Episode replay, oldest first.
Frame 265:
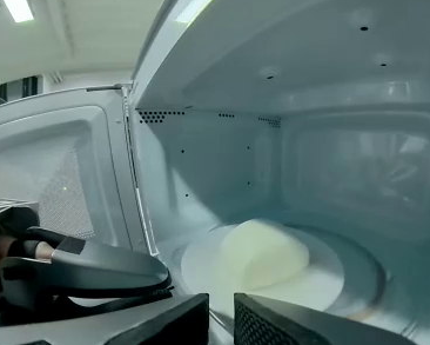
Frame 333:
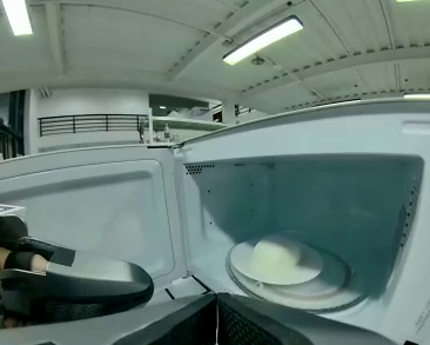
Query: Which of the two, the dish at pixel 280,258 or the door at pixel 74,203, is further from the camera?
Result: The dish.
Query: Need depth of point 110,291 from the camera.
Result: 0.086 m.
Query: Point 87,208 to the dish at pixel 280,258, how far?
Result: 0.280 m.
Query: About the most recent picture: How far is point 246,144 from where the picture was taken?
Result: 0.175 m.
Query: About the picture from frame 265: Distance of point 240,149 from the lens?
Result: 0.288 m.
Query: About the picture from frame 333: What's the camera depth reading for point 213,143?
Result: 0.216 m.
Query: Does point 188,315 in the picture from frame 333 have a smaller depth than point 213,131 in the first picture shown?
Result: Yes.
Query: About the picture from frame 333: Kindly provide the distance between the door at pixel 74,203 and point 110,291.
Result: 0.166 m.
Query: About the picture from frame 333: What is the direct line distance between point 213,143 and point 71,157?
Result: 0.179 m.
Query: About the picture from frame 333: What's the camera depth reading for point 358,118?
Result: 0.096 m.
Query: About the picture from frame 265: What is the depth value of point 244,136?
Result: 0.287 m.
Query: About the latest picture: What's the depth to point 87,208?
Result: 0.207 m.
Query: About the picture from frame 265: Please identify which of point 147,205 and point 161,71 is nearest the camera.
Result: Point 161,71.
